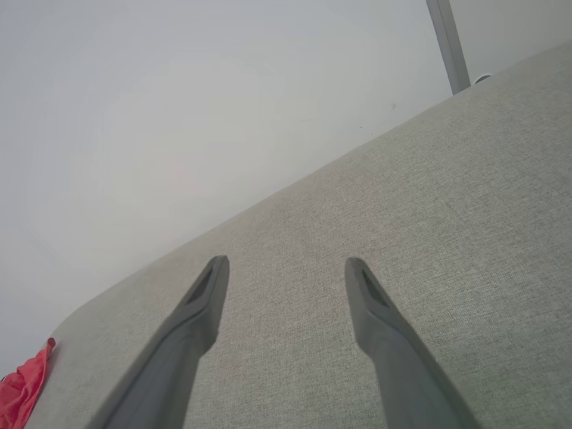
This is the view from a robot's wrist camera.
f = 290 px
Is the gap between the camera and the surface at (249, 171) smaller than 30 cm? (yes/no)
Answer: no
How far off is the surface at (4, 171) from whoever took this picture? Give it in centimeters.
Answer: 57.2 cm
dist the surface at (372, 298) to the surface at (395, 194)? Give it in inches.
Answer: 8.2 in
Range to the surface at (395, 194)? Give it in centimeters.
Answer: 27.7 cm
